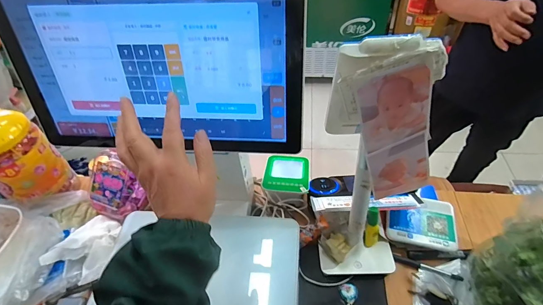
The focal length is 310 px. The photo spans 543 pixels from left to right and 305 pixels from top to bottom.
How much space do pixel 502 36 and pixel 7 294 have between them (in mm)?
1230

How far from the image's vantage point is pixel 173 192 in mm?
340

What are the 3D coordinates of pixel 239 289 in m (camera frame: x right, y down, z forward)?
(-0.061, 0.265, 0.598)

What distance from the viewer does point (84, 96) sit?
1.345ft

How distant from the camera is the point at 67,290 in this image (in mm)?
626

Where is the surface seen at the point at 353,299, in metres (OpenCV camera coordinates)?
(0.156, 0.281, 0.593)

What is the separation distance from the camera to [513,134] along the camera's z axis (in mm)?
1183

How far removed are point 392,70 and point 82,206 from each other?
0.756 meters

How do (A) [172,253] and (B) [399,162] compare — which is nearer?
(A) [172,253]

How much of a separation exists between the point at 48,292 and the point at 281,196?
0.505 m

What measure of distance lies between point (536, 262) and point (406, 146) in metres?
0.269

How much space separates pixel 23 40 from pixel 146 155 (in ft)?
0.711

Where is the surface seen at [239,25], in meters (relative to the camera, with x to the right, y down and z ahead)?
(-0.035, -0.142, 0.340)

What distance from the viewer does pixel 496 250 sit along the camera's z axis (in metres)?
0.539

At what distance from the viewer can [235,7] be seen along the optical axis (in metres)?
0.330

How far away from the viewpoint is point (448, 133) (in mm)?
1383

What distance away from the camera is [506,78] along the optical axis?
101.0 cm

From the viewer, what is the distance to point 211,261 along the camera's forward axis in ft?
1.128

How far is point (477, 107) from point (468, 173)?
1.351 ft

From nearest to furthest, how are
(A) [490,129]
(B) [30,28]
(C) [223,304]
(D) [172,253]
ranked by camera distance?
(D) [172,253]
(B) [30,28]
(C) [223,304]
(A) [490,129]

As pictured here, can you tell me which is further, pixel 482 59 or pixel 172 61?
pixel 482 59

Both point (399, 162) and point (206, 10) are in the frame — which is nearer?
point (206, 10)

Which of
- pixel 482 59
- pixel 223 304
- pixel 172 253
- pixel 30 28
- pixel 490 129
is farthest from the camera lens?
pixel 490 129
